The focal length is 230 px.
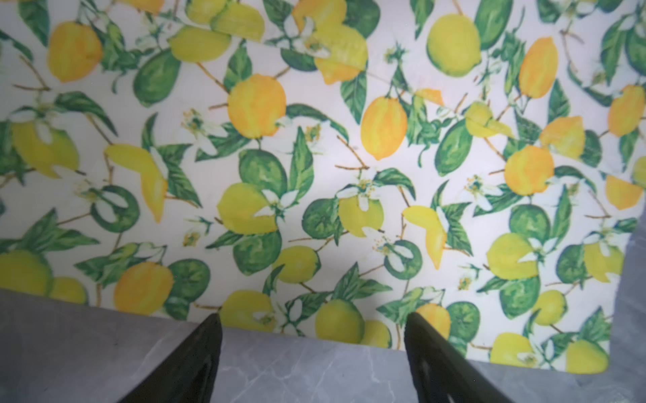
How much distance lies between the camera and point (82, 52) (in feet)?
0.305

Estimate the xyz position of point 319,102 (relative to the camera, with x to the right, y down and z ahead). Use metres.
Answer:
(0.001, -0.040, 0.100)

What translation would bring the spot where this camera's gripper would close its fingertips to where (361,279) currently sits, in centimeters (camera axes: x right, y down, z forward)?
(2.3, -1.2, 1.9)

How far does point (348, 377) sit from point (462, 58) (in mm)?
160

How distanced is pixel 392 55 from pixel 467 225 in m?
0.084

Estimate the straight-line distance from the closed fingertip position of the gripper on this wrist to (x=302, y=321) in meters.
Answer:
0.023

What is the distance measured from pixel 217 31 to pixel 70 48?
6.0cm

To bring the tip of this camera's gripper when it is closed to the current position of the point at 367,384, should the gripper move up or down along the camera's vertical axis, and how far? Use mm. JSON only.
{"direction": "down", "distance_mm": 46}

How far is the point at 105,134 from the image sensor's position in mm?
97

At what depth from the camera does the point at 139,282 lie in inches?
4.21

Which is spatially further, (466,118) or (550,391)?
(550,391)

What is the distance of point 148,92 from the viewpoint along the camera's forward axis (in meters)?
0.096

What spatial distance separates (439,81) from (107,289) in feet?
0.585

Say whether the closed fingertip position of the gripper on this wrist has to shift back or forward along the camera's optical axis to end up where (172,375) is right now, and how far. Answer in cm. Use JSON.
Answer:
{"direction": "back", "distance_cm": 3.3}

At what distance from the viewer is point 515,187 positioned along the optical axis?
0.111 meters

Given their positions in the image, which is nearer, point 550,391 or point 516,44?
point 516,44

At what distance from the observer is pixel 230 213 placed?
0.343ft

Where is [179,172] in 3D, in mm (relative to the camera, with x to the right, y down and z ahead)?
(-60, -11, 101)

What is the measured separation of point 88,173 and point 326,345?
13.5cm

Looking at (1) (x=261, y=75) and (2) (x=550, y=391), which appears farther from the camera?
(2) (x=550, y=391)

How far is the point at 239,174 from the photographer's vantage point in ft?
0.335

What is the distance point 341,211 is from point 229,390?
0.347ft

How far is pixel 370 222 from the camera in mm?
109

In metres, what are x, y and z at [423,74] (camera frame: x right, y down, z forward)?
(0.048, -0.052, 0.101)

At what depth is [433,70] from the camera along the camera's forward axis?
10.1cm
